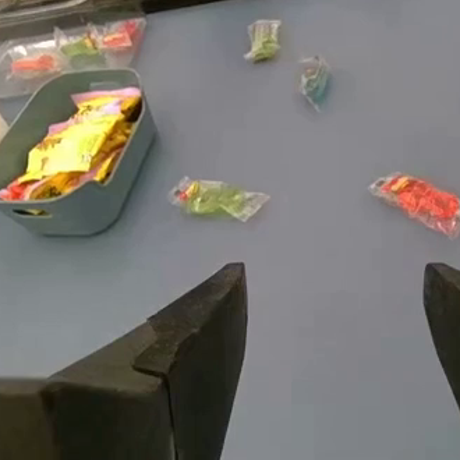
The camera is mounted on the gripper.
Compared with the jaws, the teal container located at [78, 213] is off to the left.
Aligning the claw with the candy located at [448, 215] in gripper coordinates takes 9.7 cm to the right and 5.4 cm down.
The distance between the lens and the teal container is 34.3 cm.
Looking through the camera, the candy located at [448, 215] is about 31.7 cm away.
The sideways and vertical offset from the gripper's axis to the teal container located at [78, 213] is 17.6 cm to the left and 6.2 cm down.
